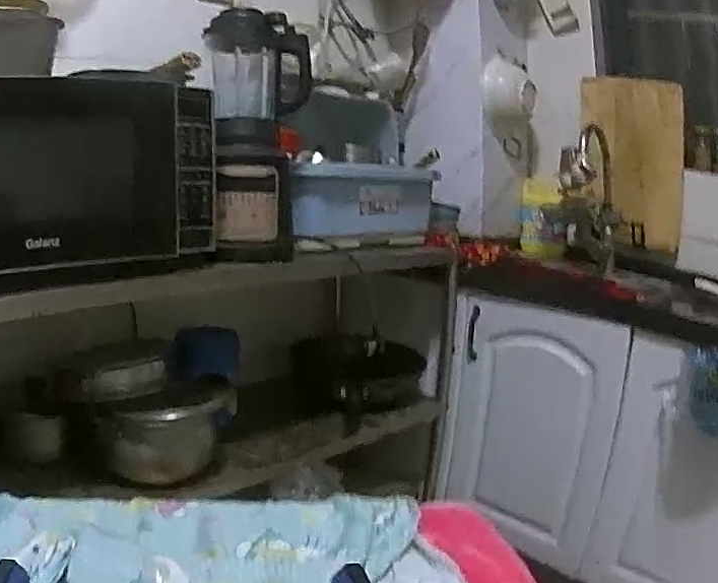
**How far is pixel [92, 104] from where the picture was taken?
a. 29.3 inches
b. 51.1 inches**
a.

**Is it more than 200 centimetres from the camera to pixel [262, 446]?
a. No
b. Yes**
a.

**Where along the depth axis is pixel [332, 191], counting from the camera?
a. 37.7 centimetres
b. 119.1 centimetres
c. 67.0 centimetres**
b.

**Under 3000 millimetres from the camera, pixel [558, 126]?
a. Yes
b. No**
a.

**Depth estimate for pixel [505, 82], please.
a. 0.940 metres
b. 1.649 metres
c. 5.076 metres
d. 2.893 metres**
b.

